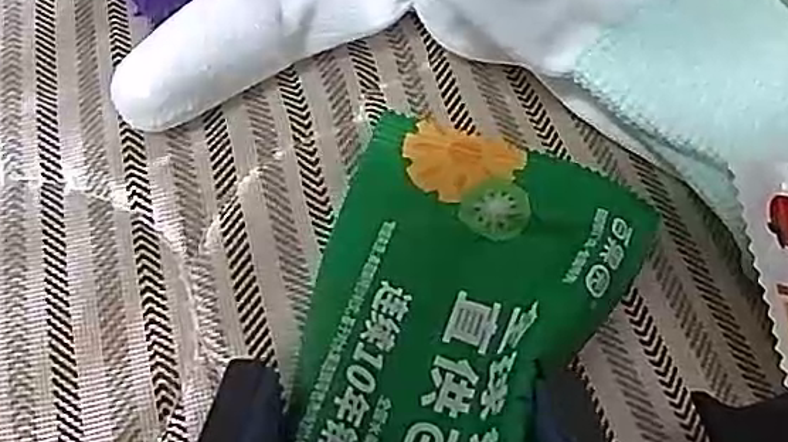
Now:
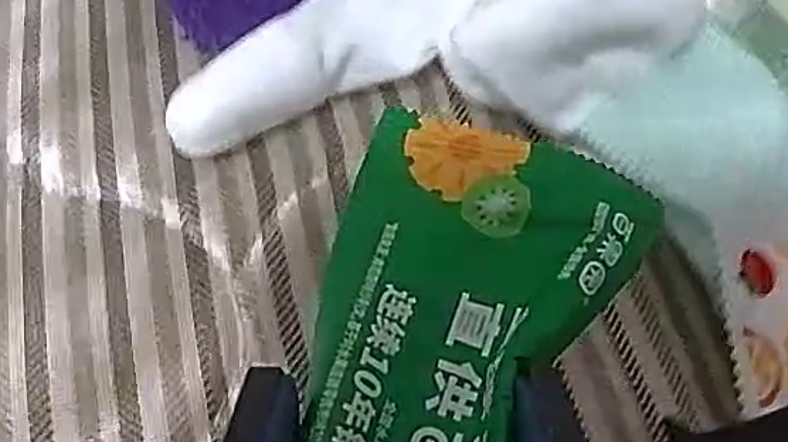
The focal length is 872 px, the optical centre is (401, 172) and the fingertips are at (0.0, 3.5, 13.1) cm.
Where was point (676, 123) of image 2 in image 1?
[683, 60]
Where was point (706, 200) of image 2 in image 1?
[724, 144]
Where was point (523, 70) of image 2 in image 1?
out of view
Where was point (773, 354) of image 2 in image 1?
out of view
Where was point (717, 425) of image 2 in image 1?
[757, 398]
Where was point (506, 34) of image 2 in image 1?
out of view
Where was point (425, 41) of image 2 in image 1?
out of view
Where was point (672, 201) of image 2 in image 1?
[685, 146]
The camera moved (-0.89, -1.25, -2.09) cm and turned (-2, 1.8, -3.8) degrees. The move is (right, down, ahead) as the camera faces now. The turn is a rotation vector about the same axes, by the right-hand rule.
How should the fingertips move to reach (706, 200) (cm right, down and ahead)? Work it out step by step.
In image 1: (724, 144)
Lens distortion: significant, but it mostly cancels in the depth
Corrected for the turn = (724, 144) rotated by (2, -1.8, 3.8) degrees = (696, 134)
Parallax in y = 134 − 200 = -66 px
Pixels from centre = 134 − 172 = -38 px
Depth = (focal length × move down − pixels from centre × move ahead) ÷ parallax = (872 × (-1.25) − (-38) × (-2.09)) ÷ (-66) = (-1090 − 79.42) ÷ (-66) = -1169.42 ÷ (-66) = 17.7 cm
Right of the camera ≈ 6.5 cm
Down from the camera ≈ 0.6 cm
Offset = (right, down, depth) − fingertips = (6.5, 0.6, 17.7) − (0.0, 3.5, 13.1) = (6.5, -2.9, 4.6) cm
Would closing now pinch that exact spot? no
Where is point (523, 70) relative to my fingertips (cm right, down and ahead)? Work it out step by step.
In image 1: out of view, so can't triangulate
Depth by eye ≈ 15.5 cm
Right of the camera = (x − centre x) × depth ÷ focal length = (523 − 401) × 15.5 ÷ 872 = 2.2 cm
Down from the camera = (y − centre y) × depth ÷ focal length = (70 − 172) × 15.5 ÷ 872 = -1.8 cm
Offset = (right, down, depth) − fingertips = (2.2, -1.8, 15.5) − (0.0, 3.5, 13.1) = (2.2, -5.3, 2.4) cm
Would closing now pinch that exact spot? no
